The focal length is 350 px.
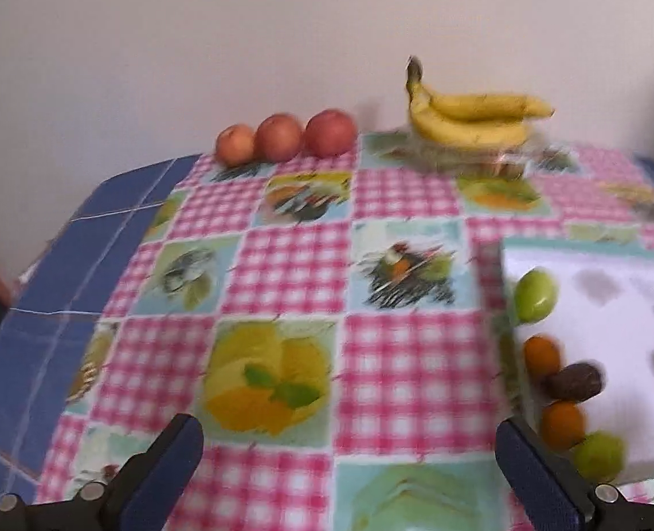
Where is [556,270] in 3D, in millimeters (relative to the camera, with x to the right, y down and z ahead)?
(224, -2, 292)

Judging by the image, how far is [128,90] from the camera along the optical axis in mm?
536

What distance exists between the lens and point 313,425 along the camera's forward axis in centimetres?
23.5

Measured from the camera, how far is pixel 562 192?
375mm

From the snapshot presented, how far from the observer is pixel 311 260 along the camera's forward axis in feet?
1.168

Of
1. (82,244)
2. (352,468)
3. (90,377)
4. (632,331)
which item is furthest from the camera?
(82,244)

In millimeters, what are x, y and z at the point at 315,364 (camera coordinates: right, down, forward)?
(-9, 78, 271)

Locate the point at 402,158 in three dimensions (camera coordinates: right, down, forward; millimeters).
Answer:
(105, -154, 479)

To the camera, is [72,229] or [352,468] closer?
[352,468]

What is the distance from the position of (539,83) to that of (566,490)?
0.594 meters

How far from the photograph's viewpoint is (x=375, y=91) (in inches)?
20.27

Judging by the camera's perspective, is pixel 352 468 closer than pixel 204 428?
Yes

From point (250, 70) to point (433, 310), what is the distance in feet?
1.575

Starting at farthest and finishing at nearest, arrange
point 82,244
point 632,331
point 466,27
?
point 82,244, point 466,27, point 632,331

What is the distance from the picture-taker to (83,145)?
61.3 centimetres

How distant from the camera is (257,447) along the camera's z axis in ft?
0.747

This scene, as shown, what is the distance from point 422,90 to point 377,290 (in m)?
0.280

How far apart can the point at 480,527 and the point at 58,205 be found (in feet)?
3.396

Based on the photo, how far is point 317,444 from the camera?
223 mm

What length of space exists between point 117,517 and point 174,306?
313 mm

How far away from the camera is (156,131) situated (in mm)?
595

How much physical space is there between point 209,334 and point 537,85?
58.8 centimetres

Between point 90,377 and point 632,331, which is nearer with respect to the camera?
point 632,331
